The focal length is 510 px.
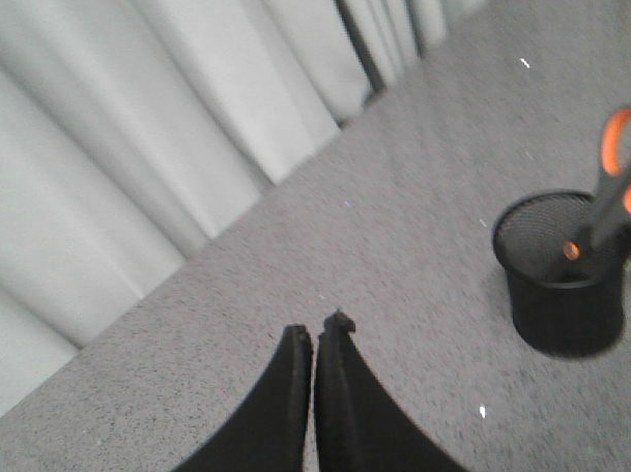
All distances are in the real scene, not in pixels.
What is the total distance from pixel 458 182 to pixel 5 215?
1.542 ft

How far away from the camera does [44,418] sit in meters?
0.536

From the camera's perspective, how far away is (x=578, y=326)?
14.06 inches

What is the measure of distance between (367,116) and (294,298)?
31.6 centimetres

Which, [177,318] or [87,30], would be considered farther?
[177,318]

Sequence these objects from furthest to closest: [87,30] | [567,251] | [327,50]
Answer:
1. [327,50]
2. [87,30]
3. [567,251]

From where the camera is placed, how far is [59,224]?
0.519 m

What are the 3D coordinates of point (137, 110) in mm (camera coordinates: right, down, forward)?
(-182, -129, 520)

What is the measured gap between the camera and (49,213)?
1.668 feet

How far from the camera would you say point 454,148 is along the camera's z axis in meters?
0.612

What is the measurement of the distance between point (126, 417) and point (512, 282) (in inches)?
14.78

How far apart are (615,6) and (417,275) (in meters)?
0.510

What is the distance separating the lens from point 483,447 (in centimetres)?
37.5

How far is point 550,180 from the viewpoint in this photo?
528 mm

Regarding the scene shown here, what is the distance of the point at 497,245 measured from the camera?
14.76 inches

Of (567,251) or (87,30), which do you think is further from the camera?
(87,30)

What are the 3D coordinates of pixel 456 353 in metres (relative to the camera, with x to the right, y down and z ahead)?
(0.117, 0.097, 0.430)

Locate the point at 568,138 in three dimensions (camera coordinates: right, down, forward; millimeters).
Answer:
(277, -107, 561)

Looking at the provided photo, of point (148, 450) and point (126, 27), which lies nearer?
point (148, 450)

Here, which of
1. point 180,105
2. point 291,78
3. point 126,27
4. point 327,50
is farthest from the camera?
point 327,50

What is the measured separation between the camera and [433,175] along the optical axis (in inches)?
23.31

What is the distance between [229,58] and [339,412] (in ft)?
1.817

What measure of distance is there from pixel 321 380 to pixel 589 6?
811 millimetres
